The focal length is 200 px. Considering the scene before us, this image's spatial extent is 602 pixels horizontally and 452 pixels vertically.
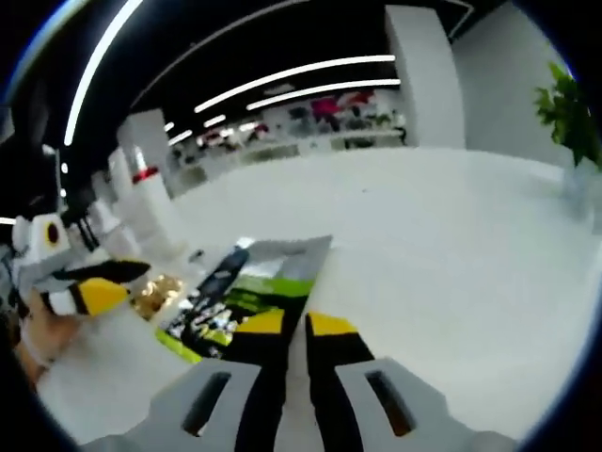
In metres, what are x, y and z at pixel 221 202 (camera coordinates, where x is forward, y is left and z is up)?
(0.479, 0.196, 0.057)

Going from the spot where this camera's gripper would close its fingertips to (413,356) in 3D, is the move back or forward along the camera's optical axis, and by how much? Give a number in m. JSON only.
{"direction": "back", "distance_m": 0.035}

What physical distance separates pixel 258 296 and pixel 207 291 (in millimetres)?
62

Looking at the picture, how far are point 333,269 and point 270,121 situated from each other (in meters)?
5.215

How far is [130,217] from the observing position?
0.236 meters

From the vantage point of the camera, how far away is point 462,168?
442 millimetres

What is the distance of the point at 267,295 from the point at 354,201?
234 mm

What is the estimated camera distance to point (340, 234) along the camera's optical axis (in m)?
0.247

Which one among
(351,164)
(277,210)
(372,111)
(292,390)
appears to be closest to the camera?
(292,390)

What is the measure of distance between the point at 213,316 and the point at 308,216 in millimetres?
209

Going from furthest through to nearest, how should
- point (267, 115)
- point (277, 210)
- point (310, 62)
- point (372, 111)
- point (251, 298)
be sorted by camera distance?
point (267, 115)
point (372, 111)
point (310, 62)
point (277, 210)
point (251, 298)

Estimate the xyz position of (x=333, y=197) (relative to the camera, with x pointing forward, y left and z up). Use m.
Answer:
(0.370, -0.065, 0.053)

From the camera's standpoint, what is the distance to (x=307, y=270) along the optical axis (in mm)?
185

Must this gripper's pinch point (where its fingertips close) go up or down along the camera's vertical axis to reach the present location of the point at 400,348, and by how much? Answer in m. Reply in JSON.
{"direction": "down", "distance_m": 0.026}

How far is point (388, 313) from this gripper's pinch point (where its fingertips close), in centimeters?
5.8

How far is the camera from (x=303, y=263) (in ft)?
0.647

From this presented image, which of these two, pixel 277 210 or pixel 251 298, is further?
pixel 277 210

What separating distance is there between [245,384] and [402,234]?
0.744 feet

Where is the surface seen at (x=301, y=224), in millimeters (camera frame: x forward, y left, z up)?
(291, -4, 1)

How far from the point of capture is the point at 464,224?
0.674 ft

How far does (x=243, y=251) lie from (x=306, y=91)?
498.1 cm

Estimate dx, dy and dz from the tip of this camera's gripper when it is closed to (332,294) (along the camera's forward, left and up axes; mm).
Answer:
(35, -18, -4)

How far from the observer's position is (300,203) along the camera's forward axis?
1.214 feet

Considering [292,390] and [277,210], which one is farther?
[277,210]

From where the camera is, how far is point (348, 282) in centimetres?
17.1

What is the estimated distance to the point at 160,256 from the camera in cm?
25.5
